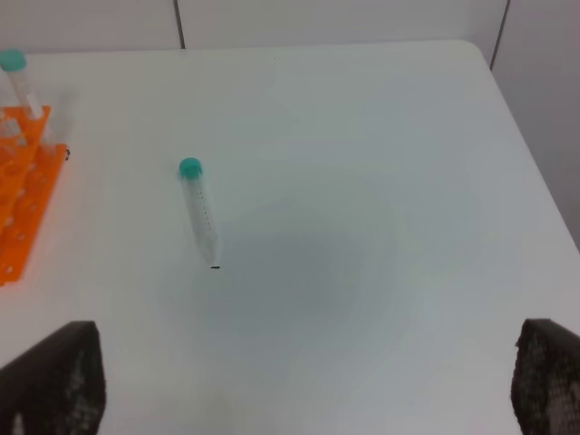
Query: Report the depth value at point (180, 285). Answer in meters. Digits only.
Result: 0.444
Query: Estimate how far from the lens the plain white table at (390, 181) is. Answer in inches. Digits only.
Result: 20.5
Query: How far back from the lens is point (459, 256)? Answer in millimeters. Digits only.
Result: 463
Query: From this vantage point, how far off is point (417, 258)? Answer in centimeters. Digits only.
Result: 46.2
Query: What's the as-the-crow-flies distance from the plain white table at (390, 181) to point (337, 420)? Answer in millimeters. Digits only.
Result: 233
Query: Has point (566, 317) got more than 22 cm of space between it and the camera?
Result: Yes.
